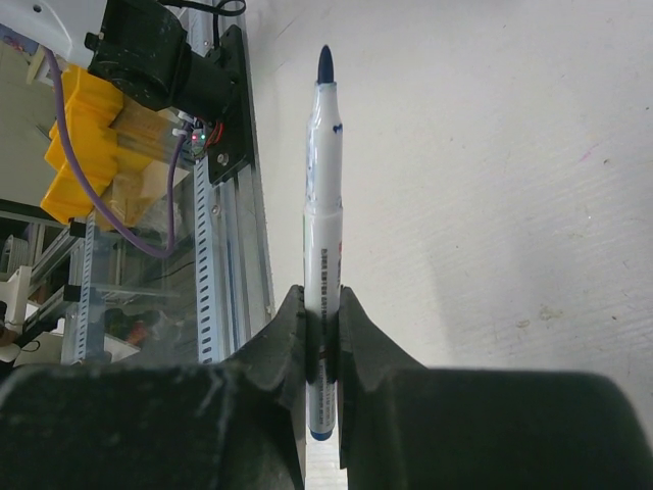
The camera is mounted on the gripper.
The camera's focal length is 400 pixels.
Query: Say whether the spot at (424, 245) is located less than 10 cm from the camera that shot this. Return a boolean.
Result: false
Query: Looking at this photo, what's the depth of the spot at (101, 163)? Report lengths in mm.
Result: Around 669 mm.
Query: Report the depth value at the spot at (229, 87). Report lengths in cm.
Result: 43.3 cm, roughly.
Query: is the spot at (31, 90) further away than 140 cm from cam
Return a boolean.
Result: true
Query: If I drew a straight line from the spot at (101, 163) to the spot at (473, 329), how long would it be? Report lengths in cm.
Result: Approximately 67.2 cm.
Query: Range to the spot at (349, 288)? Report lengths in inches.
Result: The camera is 5.6 in from the spot at (349, 288).
